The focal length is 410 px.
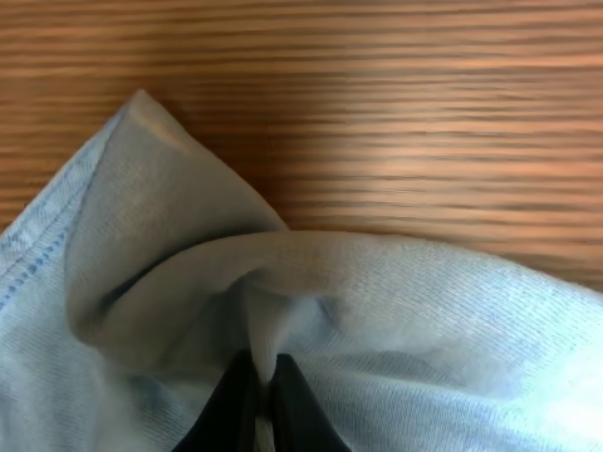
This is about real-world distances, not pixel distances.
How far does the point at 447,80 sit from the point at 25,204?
0.106 meters

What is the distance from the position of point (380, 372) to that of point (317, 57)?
76mm

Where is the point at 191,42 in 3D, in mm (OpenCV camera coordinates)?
(-25, -42, 92)

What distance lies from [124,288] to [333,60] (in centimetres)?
7.3

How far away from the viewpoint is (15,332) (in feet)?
0.326

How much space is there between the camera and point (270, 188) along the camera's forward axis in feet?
0.317

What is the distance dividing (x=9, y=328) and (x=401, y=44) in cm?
11.9

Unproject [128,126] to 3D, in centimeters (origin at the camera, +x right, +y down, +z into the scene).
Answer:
(-4.0, -2.3, 9.2)

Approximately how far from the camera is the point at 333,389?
101 millimetres

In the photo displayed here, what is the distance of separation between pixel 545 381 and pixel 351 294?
49mm

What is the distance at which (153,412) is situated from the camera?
0.103m

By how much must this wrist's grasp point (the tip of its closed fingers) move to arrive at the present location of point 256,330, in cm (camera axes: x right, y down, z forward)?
(-0.1, -0.9, 0.1)

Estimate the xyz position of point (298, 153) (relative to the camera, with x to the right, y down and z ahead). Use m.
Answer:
(-0.001, -0.017, 0.096)

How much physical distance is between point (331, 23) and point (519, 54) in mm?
42

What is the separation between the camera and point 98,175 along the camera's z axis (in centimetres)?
9.3

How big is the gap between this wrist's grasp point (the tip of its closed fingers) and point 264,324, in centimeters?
1.1

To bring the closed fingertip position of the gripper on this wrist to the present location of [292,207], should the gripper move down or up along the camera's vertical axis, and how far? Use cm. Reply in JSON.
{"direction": "up", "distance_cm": 3.8}

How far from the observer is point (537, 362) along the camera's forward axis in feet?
0.318

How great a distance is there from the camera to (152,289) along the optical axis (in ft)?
0.308

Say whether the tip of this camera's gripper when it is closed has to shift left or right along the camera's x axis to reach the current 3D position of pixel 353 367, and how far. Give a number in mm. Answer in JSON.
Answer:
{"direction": "right", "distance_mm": 22}

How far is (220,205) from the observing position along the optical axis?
9.3 centimetres

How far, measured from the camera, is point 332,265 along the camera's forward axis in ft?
0.309
